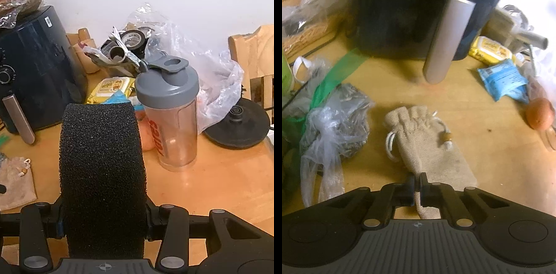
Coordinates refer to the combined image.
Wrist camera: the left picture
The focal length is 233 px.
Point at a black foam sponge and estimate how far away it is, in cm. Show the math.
Position in the image: (102, 173)
Endpoints: (60, 182), (146, 179)
Apparent size = sqrt((146 - 60)**2 + (182 - 179)**2) = 86 px
True size ~ 3.9 cm
Distance = focal length * true size / apparent size = 233 * 3.9 / 86 = 10.6 cm
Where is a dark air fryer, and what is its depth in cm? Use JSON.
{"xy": [27, 70], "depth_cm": 47.9}
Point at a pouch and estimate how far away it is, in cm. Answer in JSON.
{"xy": [15, 182], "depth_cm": 46.1}
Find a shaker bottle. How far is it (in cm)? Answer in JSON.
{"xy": [170, 117], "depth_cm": 29.6}
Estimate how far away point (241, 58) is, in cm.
40.4
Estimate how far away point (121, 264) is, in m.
0.06
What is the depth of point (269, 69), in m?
0.42
